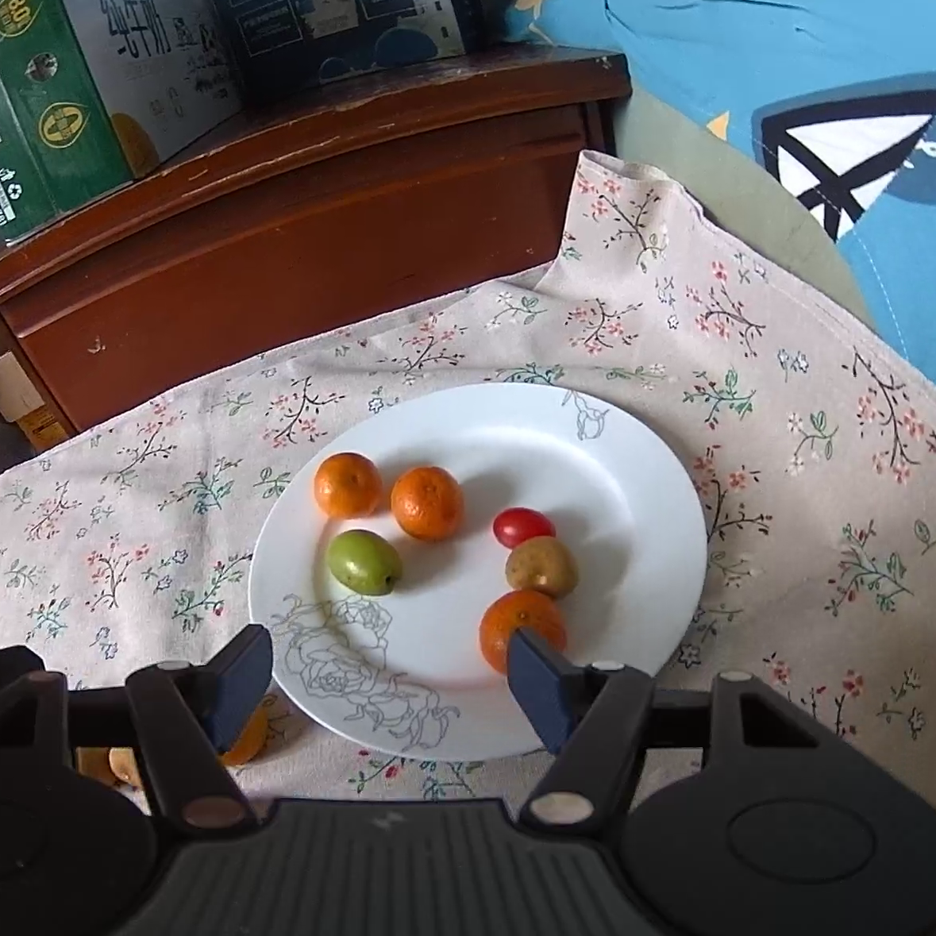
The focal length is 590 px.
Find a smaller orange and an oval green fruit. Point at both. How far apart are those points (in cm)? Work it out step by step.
Smaller orange: at (348, 479), depth ≈ 27.7 cm
Oval green fruit: at (361, 558), depth ≈ 24.5 cm
Gap in the image plane ≈ 3.5 cm
Depth gap = 27.7 - 24.5 = 3.2 cm
Total distance = √(gap in the image plane² + depth gap²) = √(3.5² + 3.2²) = 4.7 cm
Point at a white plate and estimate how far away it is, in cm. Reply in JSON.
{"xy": [392, 672], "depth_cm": 22.8}
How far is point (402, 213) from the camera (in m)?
0.353
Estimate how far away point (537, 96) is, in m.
0.289
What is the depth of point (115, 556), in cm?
33.3
